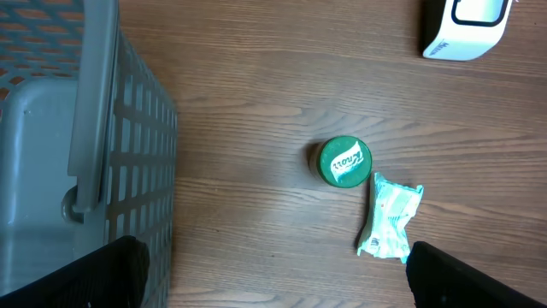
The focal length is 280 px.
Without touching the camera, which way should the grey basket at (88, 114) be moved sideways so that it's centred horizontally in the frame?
right
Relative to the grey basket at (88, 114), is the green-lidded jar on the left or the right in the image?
right
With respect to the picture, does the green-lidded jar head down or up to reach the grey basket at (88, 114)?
up
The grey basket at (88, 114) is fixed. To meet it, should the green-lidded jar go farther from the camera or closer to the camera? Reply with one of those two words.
closer
